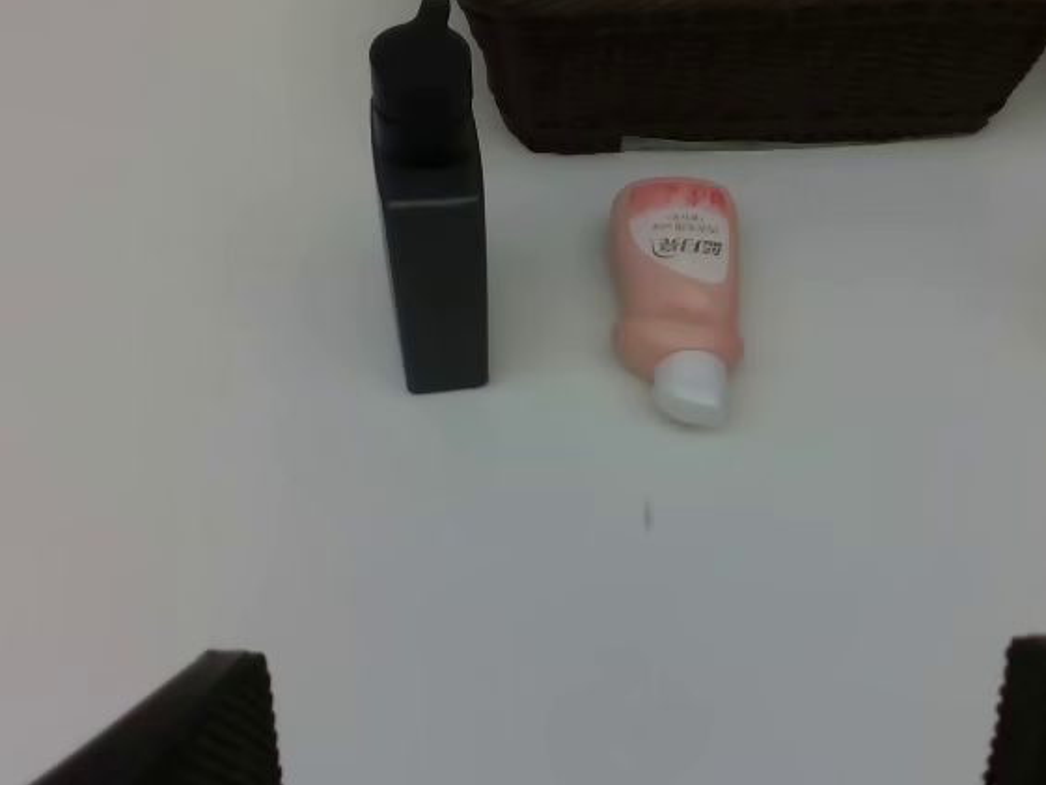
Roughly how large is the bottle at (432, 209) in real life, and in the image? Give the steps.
Real span: about 14.1 cm
Edge pixels: (412, 21), (452, 390)
Span in the image = sqrt((452 - 412)^2 + (390 - 21)^2) = 371 px
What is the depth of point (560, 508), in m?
0.42
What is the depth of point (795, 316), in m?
0.48
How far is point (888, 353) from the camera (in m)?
0.48
